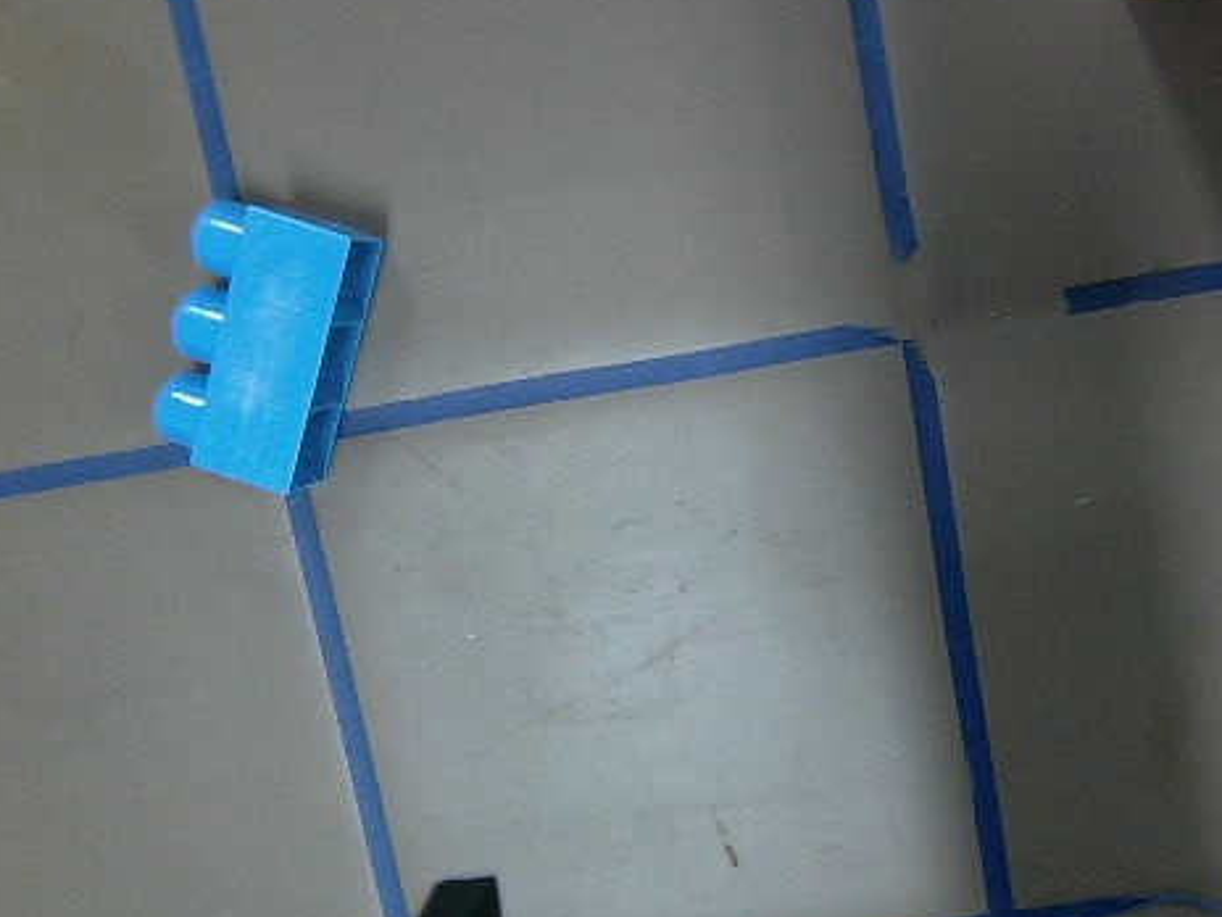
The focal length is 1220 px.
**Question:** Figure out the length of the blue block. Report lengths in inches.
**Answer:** 3.7 inches

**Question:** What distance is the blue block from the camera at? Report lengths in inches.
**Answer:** 16.5 inches

